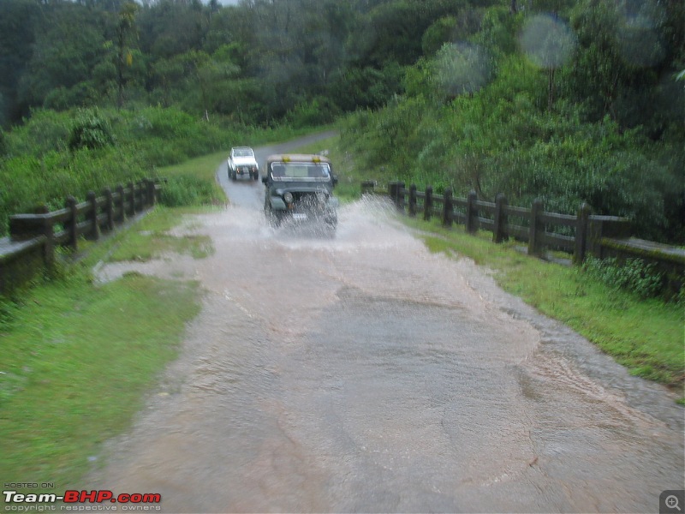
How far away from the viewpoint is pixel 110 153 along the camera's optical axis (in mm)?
29969

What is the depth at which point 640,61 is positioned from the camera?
2248 cm

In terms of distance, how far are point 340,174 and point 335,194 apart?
32.6 ft

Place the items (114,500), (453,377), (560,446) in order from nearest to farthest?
(114,500)
(560,446)
(453,377)

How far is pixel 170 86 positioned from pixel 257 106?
13751 millimetres

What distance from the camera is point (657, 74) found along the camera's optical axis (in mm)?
22938

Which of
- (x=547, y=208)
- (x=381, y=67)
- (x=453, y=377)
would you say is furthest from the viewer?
(x=381, y=67)

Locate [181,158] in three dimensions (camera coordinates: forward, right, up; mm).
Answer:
(49938, -12483, 7689)

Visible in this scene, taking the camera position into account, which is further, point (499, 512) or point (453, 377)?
point (453, 377)

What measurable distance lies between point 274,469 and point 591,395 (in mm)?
3234

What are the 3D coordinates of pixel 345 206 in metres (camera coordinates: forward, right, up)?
(23.62, 0.11, 1.87)

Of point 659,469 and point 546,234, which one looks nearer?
point 659,469

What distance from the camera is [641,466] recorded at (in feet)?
15.4

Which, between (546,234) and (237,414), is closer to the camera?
(237,414)

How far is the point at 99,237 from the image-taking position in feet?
46.8

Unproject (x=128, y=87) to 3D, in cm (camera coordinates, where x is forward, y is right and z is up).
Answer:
(7162, -2382, 1886)

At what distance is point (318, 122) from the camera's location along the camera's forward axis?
65750 mm

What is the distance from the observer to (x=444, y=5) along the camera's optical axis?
5844cm

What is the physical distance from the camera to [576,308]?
8836 mm

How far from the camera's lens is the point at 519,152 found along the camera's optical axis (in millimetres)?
22281

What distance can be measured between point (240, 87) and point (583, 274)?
60.5 m

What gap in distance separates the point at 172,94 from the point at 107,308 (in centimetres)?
6952

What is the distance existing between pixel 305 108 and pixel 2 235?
55285 mm
